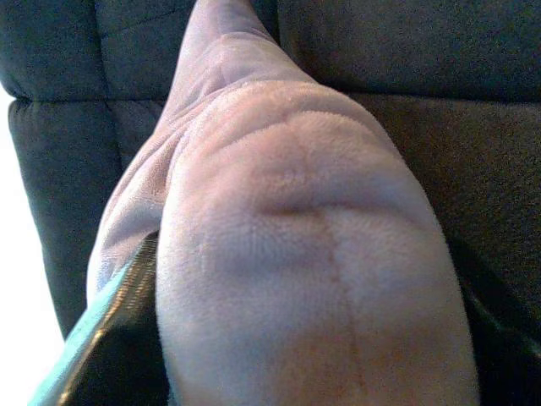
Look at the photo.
If you measured straight from point (x=453, y=106) to point (x=93, y=89) with a ruler, what would you get?
A. 24 inches B. 43 inches
A
I'd like the distance from the camera to point (x=104, y=148).
A. 17 inches B. 24 inches C. 35 inches D. 50 inches
B
Compare the depth of point (x=103, y=304) and point (x=93, y=89); which is closer to the camera?
A. point (x=103, y=304) B. point (x=93, y=89)
A
How far does point (x=106, y=58) lie from the point of view of this shot?
A. 49 inches B. 22 inches C. 33 inches
B
Estimate the distance from the camera to point (x=54, y=51).
A. 22 inches B. 8 inches C. 13 inches D. 37 inches
A
Looking at this photo, is point (x=453, y=106) farther from the camera than point (x=345, y=102)?
A. Yes B. No
A
Straight-line distance, point (x=106, y=58) to point (x=345, y=102)?
A. 24 inches B. 43 inches C. 77 inches
A
Could you tell me how far apart point (x=103, y=304) and point (x=54, y=51) really are?
A. 25 inches B. 95 inches C. 49 inches D. 183 inches
A
